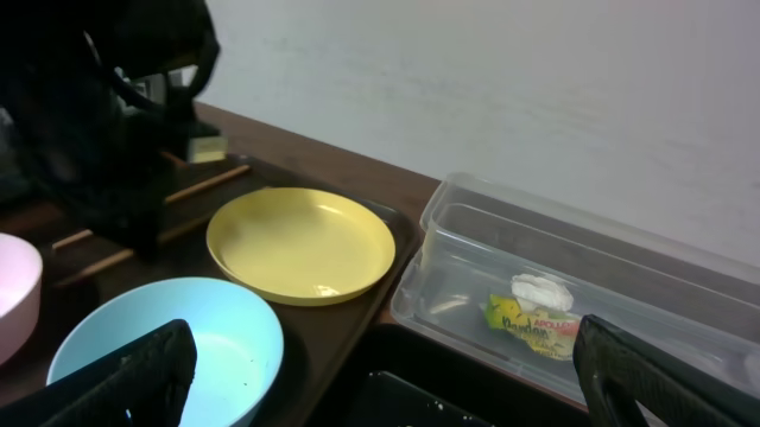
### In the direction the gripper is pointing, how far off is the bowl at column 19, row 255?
Approximately 0.152 metres.

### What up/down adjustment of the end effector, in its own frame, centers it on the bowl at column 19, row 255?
Down by 0.065 metres.

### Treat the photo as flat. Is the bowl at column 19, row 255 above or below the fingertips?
Above.

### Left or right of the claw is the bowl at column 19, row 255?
Left!

